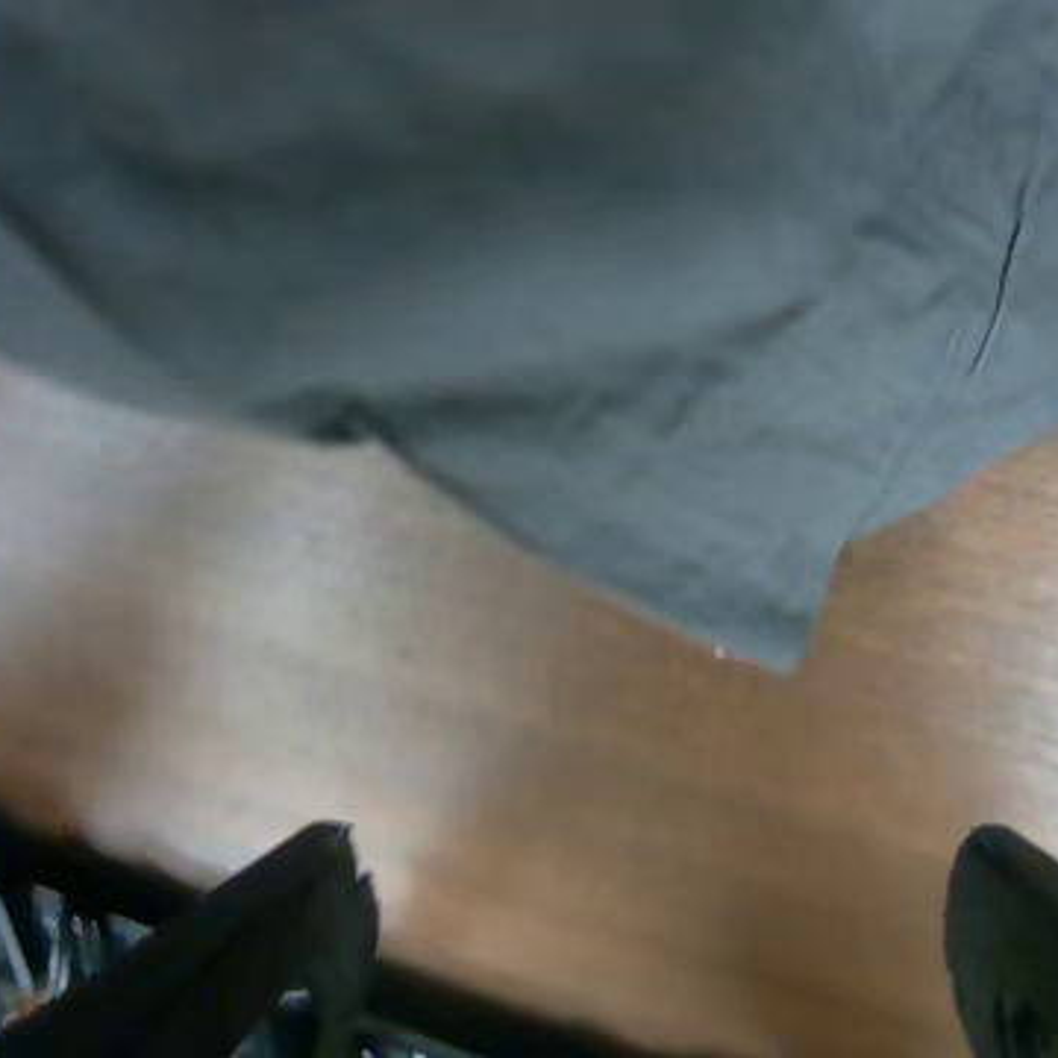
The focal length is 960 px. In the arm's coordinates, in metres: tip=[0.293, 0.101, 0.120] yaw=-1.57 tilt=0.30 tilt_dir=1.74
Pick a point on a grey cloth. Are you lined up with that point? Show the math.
Grey cloth: pixel (706, 260)
Going straight down, the gripper lands at: (840, 418)
Error right in the picture ≈ -0.031 m
Error up in the picture ≈ 0.032 m
Picture right, in the arm's axes = (cos(yaw), sin(yaw)) = (cos(-1.57), sin(-1.57)) = (0.001, -1.000)
Picture up, in the arm's axes = (-sin(yaw), cos(yaw)) = (1.000, 0.001)
Move = error right · picture right + error up · picture up = -0.031 · (0.001, -1.000) + 0.032 · (1.000, 0.001) = (0.032, 0.031) m
New position = tip + move = (0.293, 0.101) + (0.032, 0.031) = (0.325, 0.132) m
Distance to move = √(0.032² + 0.031²) = 0.045 m
Lined up (within 0.02 m)? 0.045 ≥ 0.02, so no
